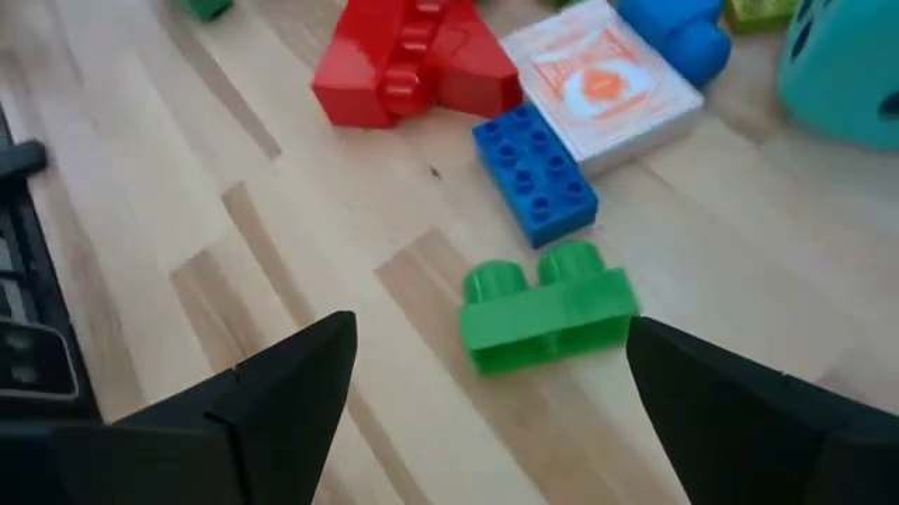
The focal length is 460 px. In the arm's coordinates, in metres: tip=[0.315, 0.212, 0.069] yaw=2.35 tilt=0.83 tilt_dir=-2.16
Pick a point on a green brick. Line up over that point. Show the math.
Green brick: at (528, 327)
Going straight down, the gripper lands at: (522, 391)
Error right in the image ≈ 0.006 m
Error up in the image ≈ 0.017 m
Image right, in the arm's axes = (cos(yaw), sin(yaw)) = (cos(2.35), sin(2.35)) = (-0.703, 0.711)
Image up, in the arm's axes = (-sin(yaw), cos(yaw)) = (-0.711, -0.703)
Move = error right · image right + error up · image up = 0.006 · (-0.703, 0.711) + 0.017 · (-0.711, -0.703) = (-0.016, -0.008) m
New position = tip + move = (0.315, 0.212) + (-0.016, -0.008) = (0.299, 0.204) m
Distance to move = √((-0.016)² + (-0.008)²) = 0.018 m
Lined up already (within 0.02 m)? 0.018 < 0.02, so yes
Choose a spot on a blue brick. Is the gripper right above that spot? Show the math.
Blue brick: at (528, 162)
Going straight down, the gripper lands at: (522, 391)
Error right in the image ≈ 0.010 m
Error up in the image ≈ 0.098 m
Image right, in the arm's axes = (cos(yaw), sin(yaw)) = (cos(2.35), sin(2.35)) = (-0.703, 0.711)
Image up, in the arm's axes = (-sin(yaw), cos(yaw)) = (-0.711, -0.703)
Move = error right · image right + error up · image up = 0.010 · (-0.703, 0.711) + 0.098 · (-0.711, -0.703) = (-0.077, -0.062) m
New position = tip + move = (0.315, 0.212) + (-0.077, -0.062) = (0.238, 0.150) m
Distance to move = √((-0.077)² + (-0.062)²) = 0.099 m
Lined up (within 0.02 m)? 0.099 ≥ 0.02, so no
